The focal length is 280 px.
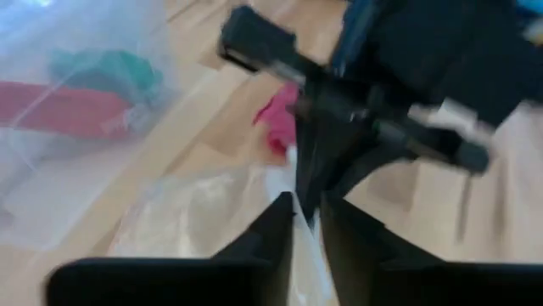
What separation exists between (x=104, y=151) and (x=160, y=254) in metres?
0.128

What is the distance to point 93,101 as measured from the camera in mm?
254

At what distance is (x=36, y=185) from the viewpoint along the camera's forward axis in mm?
253

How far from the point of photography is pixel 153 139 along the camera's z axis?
0.959ft

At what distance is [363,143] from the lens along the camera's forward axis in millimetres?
163

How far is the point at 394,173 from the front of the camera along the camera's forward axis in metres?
0.290

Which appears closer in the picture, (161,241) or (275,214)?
(275,214)

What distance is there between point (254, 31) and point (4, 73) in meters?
0.249

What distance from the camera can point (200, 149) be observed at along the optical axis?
0.290 m

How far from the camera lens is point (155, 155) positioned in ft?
0.922

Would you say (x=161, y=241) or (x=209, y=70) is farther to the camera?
(x=209, y=70)

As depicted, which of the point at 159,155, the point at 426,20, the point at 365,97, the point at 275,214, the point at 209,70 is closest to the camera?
the point at 275,214

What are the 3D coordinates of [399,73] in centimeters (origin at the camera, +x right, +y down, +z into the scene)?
(6.0, -3.9, 13.0)

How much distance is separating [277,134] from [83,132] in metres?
0.191

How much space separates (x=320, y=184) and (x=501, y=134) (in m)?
0.300

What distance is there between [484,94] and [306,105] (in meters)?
0.082

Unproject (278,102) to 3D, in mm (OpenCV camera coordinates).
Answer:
(6, -65, 336)

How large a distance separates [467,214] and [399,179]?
0.232 ft

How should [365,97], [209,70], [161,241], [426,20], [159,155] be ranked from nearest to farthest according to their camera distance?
1. [426,20]
2. [365,97]
3. [161,241]
4. [159,155]
5. [209,70]

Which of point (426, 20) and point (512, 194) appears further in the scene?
point (512, 194)

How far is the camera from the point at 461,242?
253 millimetres

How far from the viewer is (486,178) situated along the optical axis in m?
0.296

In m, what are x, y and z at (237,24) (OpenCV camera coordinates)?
(-0.017, -0.061, 0.127)
